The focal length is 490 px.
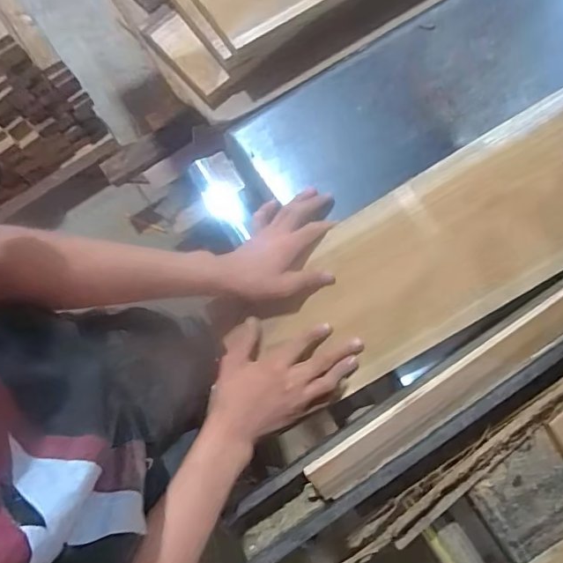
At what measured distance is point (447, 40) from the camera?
2.221ft

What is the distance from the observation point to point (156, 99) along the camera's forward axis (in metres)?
1.597

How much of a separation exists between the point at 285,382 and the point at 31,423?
0.271 meters

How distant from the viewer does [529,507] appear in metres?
0.533

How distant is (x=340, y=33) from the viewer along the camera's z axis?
2.279ft

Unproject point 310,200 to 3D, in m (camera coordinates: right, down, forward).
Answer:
(0.041, -0.100, 0.626)

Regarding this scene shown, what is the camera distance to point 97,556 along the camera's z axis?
354 millimetres

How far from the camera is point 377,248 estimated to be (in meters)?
0.594

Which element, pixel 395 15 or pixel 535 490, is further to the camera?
pixel 395 15

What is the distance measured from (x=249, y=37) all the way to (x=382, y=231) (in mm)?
301

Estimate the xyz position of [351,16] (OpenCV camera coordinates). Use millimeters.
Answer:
(100, -359, 688)

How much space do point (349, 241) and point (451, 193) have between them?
13.6 centimetres

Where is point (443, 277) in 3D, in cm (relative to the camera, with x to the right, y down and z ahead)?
(19.7, -0.4, 57.3)

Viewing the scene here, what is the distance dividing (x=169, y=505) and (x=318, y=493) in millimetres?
173

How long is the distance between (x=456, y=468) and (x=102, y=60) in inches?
64.68

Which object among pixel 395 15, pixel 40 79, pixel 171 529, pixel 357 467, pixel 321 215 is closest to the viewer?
pixel 171 529

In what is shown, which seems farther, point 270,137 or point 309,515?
point 270,137

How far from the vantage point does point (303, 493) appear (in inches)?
21.49

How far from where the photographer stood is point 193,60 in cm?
68.8

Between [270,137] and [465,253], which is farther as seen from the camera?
[270,137]

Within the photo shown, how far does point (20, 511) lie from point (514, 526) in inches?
19.99

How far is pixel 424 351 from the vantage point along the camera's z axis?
0.570 m

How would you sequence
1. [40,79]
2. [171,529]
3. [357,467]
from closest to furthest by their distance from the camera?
[171,529] → [357,467] → [40,79]
